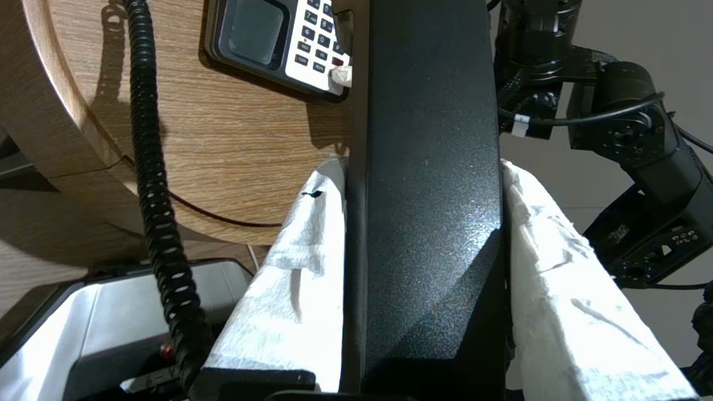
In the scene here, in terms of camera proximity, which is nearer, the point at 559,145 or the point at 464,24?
the point at 464,24

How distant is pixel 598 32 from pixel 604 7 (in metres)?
0.04

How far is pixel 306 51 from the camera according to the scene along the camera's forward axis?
0.45m

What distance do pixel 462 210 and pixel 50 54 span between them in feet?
1.11

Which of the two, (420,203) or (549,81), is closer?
(420,203)

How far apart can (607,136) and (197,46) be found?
0.35m

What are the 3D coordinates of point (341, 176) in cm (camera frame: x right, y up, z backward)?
(-0.3, 0.5, -10.5)

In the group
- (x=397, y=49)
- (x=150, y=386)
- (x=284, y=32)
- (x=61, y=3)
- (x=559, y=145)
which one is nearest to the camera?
(x=397, y=49)

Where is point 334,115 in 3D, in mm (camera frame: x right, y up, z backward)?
(-23, 95, -527)

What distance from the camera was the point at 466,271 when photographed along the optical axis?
3.64 inches

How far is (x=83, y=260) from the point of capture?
872 mm

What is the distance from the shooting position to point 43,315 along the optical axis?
622 millimetres

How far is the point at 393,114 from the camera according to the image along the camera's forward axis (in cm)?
10.1

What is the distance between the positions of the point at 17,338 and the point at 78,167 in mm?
376

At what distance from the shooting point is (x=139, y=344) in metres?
0.70

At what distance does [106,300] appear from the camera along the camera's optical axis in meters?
0.67

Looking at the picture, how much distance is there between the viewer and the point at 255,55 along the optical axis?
421 mm

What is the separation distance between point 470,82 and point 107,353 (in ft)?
2.34

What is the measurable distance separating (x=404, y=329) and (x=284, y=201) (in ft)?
1.29

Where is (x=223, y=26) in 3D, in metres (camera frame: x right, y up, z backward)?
(-0.109, 0.143, -0.389)

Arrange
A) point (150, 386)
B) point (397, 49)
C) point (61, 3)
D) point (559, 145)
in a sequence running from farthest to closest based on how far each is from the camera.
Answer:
point (559, 145), point (150, 386), point (61, 3), point (397, 49)

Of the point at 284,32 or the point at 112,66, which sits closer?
the point at 112,66

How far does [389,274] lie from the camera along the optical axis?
0.301 ft
